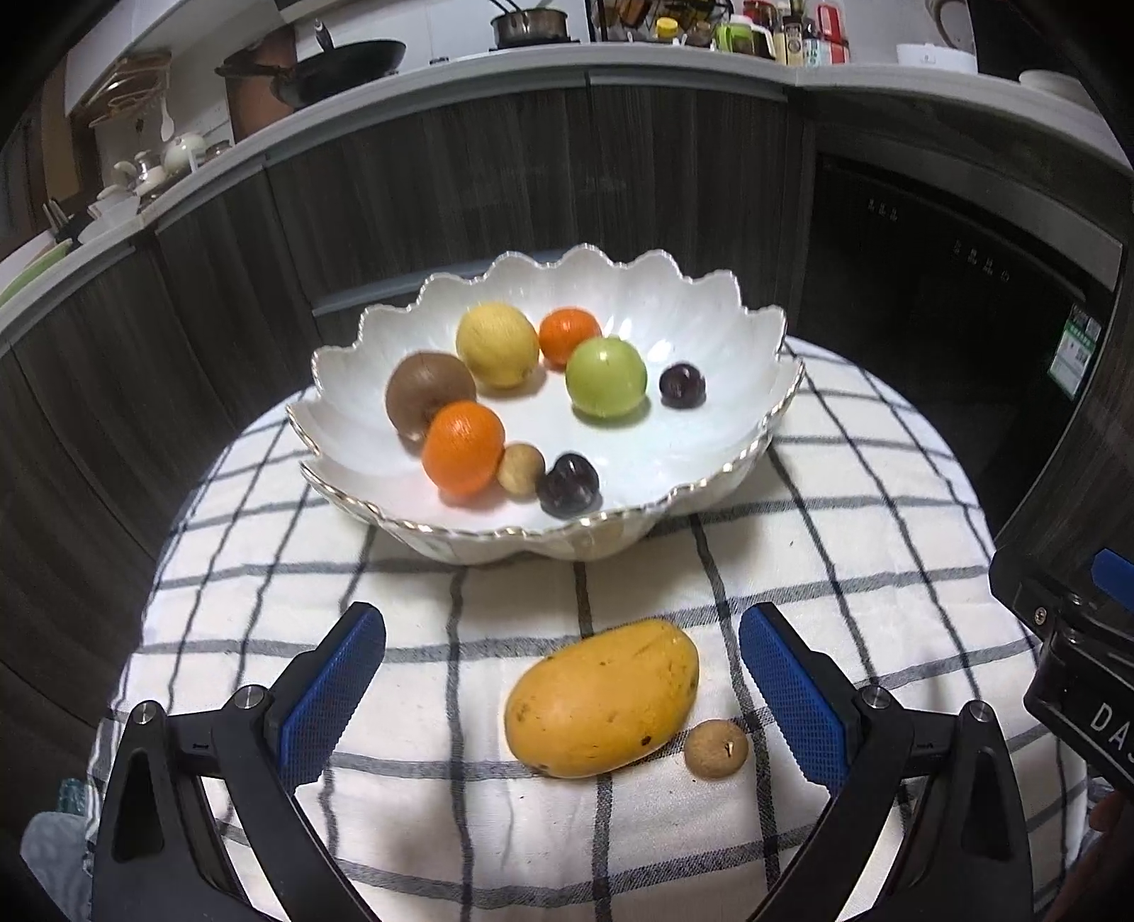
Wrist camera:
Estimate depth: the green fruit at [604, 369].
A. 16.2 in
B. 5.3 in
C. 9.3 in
C
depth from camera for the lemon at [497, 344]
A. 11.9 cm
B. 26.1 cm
B
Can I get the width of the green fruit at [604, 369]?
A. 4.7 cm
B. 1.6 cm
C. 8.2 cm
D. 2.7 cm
A
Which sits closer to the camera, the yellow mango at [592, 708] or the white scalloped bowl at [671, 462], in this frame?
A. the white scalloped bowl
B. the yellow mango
B
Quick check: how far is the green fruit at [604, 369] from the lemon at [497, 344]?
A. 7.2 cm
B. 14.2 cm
A
